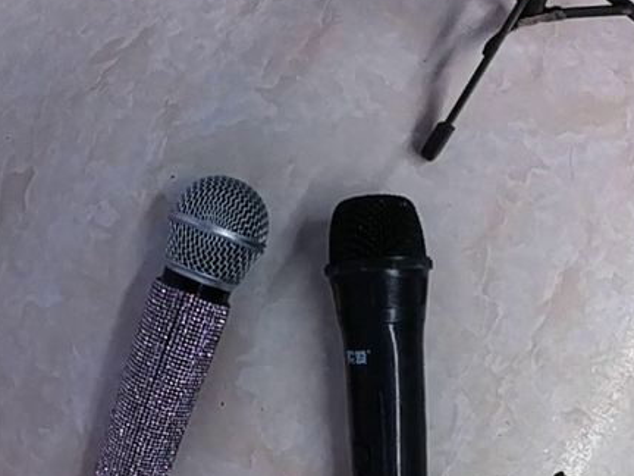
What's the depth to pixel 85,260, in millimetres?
290 mm
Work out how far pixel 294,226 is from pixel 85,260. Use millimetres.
128 mm
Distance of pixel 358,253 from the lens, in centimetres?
22.5 cm
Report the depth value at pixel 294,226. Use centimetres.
27.7 cm
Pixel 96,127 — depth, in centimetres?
30.5 cm
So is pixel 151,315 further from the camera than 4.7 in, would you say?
Yes
